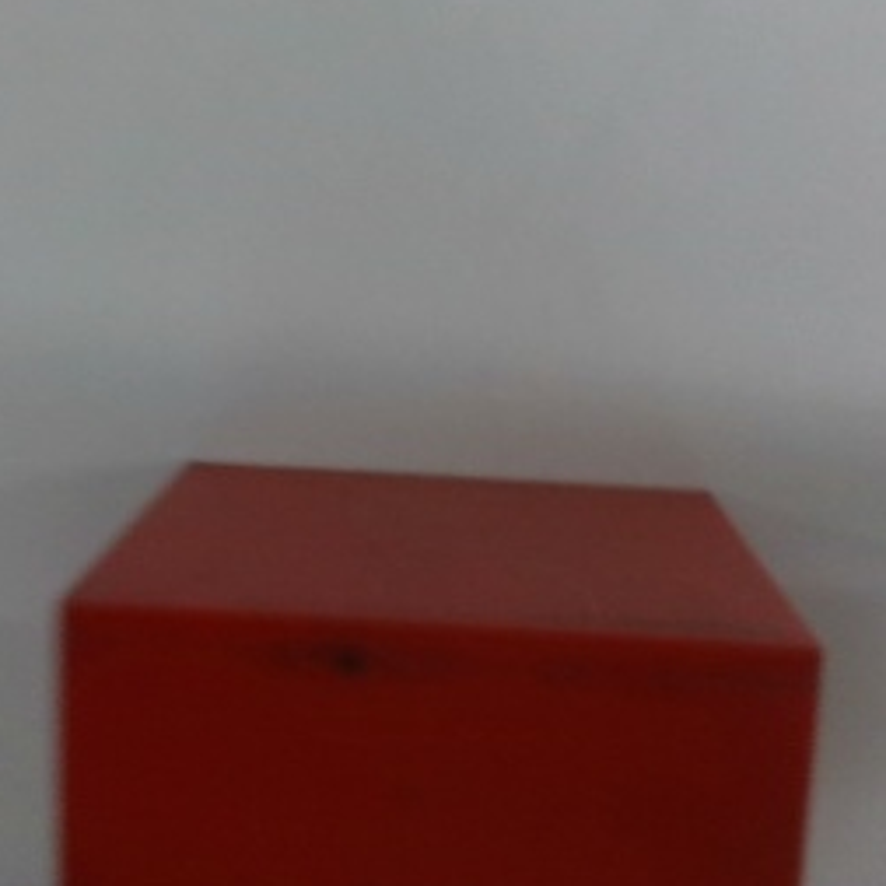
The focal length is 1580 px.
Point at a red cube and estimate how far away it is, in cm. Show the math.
Position in the image: (443, 691)
Opposite edges: (64, 712), (814, 712)
Size in the image = 814 - 64 = 750 px
True size: about 5.4 cm
Depth = focal length * true size / size in the image = 1580 * 5.4 / 750 = 11.4 cm
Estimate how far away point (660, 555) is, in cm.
13.2
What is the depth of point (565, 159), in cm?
15.1
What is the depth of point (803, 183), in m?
0.150
